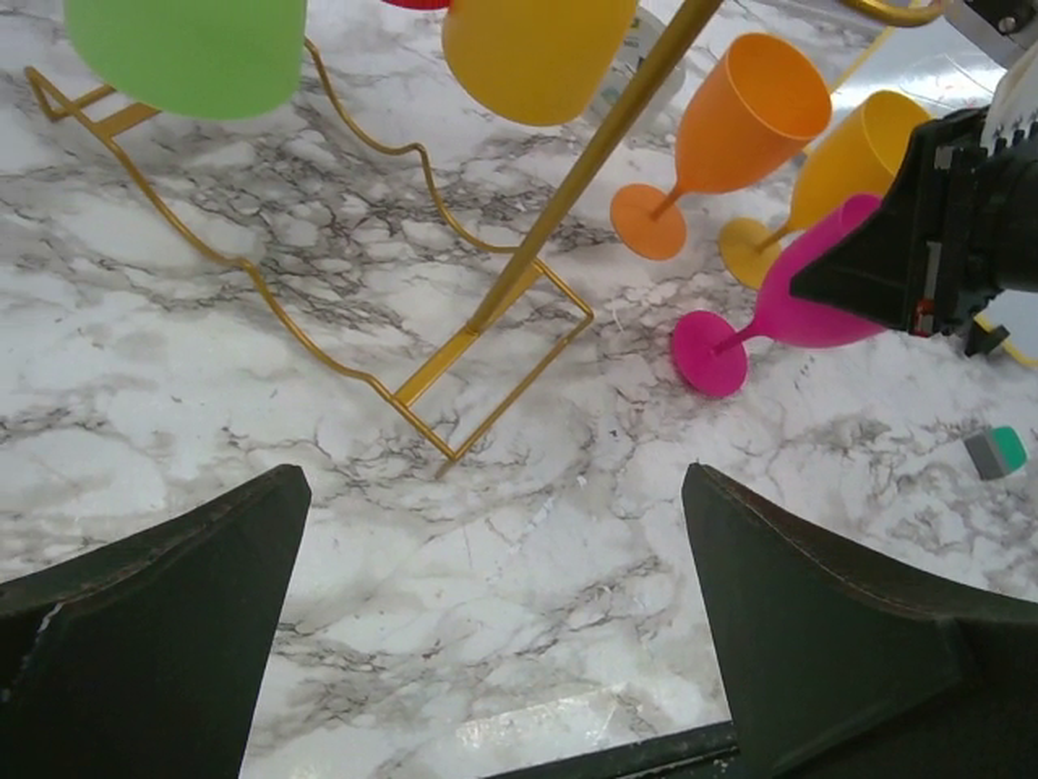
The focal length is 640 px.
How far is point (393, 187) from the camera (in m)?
0.477
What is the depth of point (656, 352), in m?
0.518
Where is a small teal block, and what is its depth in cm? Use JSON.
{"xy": [995, 453], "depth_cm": 60.1}
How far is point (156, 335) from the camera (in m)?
0.388
